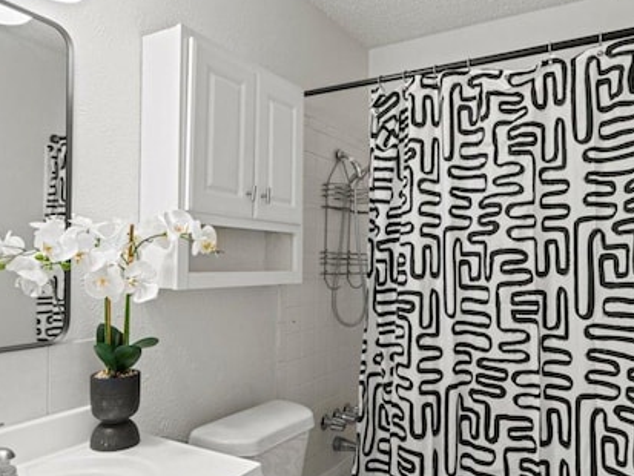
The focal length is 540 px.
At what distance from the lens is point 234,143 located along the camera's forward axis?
1718mm

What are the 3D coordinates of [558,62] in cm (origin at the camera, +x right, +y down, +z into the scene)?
(76, -55, 167)

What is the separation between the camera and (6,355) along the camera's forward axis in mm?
1306

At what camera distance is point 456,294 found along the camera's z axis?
5.95ft

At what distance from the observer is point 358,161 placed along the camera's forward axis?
2762 mm

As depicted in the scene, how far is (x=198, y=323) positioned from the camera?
5.96 feet

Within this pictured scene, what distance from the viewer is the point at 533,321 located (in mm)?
1677

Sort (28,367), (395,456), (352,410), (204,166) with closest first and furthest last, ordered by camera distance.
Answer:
(28,367) → (204,166) → (395,456) → (352,410)

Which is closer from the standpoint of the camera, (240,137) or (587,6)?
(240,137)

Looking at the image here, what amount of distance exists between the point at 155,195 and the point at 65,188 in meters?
0.25

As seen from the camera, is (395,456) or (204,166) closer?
(204,166)

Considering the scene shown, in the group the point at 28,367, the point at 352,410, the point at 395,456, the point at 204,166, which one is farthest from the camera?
the point at 352,410

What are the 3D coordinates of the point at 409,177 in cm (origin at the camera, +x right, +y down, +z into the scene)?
(33, -22, 193)

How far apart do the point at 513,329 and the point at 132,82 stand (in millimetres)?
1407

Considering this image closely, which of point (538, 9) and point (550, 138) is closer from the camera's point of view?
point (550, 138)

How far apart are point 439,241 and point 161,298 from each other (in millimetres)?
939

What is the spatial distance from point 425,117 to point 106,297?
1.21 meters

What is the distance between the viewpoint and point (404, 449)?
6.16 feet

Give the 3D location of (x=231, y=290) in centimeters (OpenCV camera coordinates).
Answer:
(-31, 19, 196)

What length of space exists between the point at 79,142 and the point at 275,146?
64 cm

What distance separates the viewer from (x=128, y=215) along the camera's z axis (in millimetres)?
1609

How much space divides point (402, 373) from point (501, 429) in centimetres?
38

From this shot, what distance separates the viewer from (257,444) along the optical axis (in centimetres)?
161
